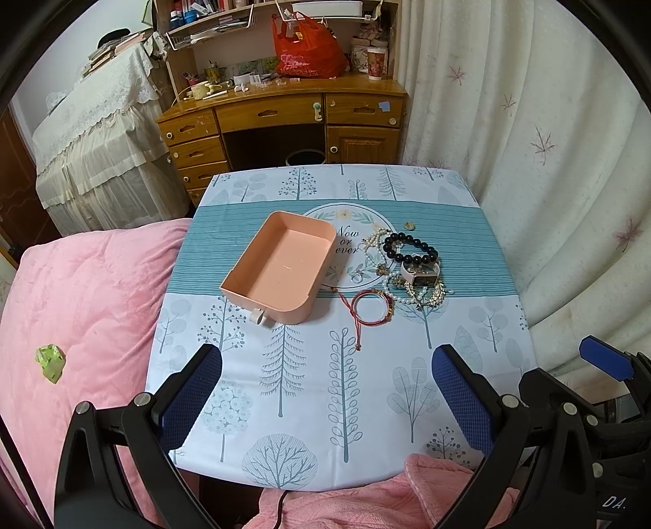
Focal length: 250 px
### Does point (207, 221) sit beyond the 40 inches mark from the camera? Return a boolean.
False

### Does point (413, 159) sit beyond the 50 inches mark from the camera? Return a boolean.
False

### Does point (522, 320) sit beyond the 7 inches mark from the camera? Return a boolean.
True

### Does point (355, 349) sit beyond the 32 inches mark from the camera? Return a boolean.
False

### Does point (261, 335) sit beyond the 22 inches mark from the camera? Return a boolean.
False

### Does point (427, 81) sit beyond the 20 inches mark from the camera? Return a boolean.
True

